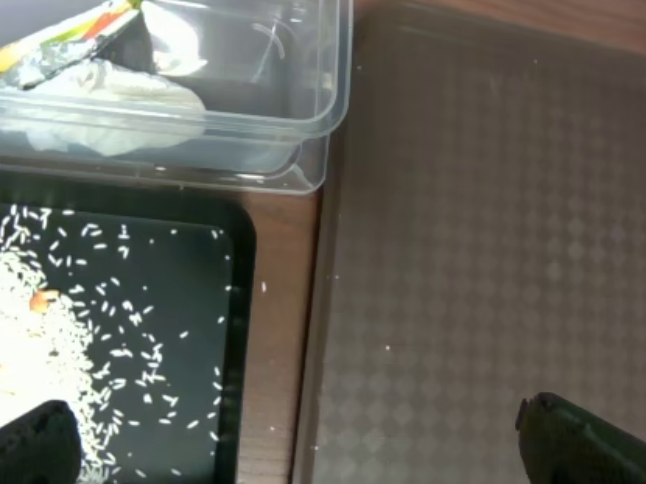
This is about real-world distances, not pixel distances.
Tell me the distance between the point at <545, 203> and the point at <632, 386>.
I'd say 5.6 inches.

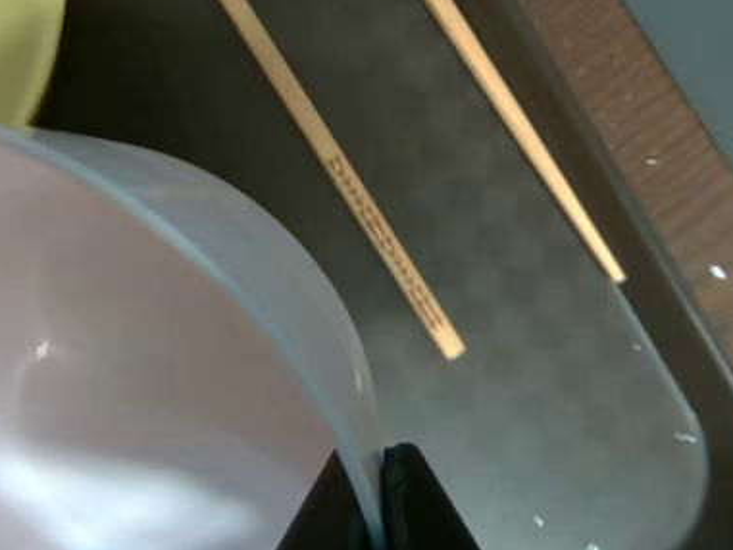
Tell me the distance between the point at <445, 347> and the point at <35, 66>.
I'd say 5.8 inches.

